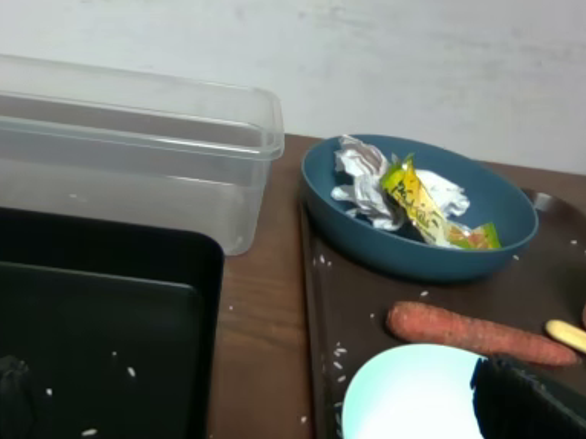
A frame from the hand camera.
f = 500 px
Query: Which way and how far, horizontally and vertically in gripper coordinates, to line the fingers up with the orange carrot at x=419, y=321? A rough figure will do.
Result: The gripper should go 4 inches right and 5 inches down.
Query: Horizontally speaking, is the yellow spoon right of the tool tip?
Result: yes
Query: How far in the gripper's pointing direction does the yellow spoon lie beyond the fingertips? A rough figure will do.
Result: 8 inches.
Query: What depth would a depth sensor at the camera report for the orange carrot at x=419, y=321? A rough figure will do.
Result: Somewhere near 13 inches.
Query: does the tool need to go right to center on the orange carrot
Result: yes
